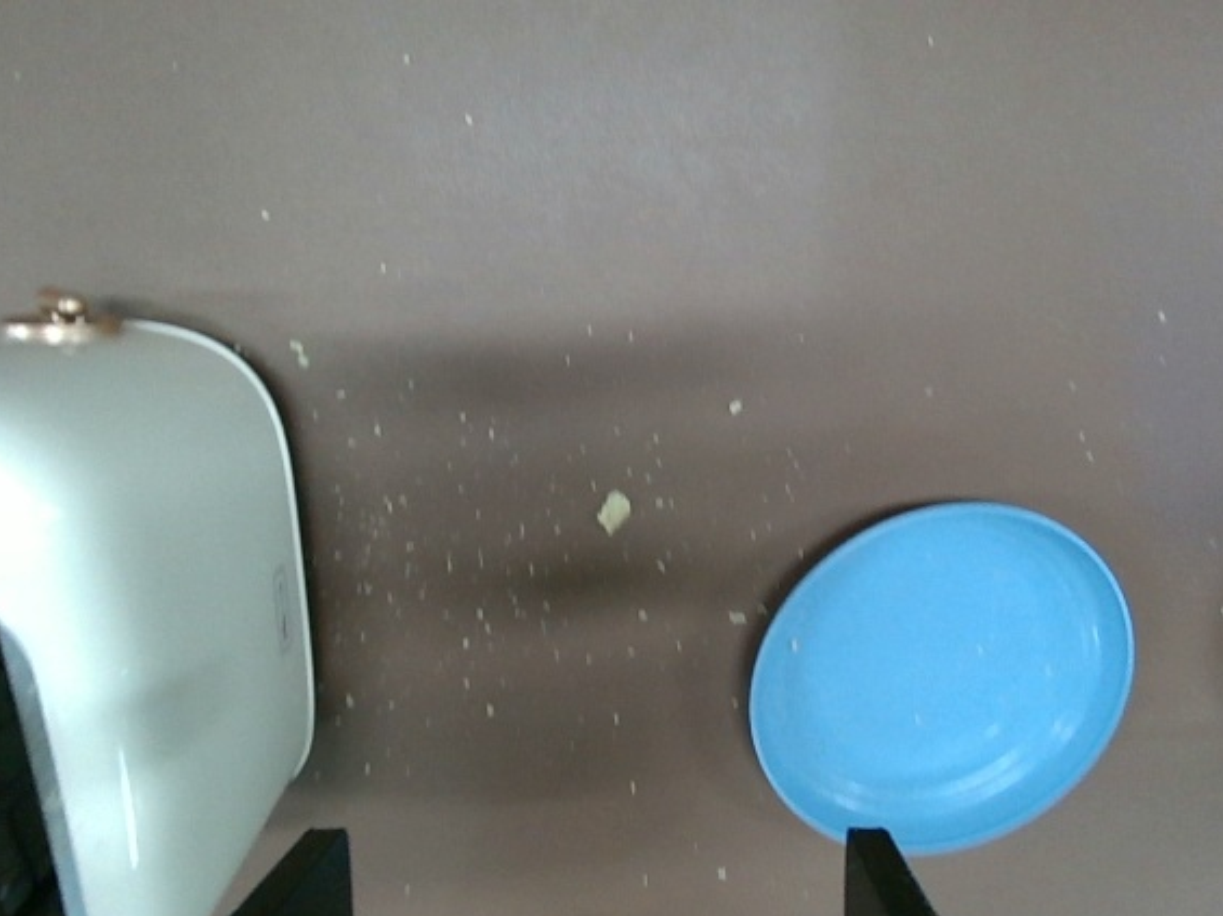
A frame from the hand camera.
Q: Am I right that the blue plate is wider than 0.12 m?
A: Yes.
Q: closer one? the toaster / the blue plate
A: The toaster.
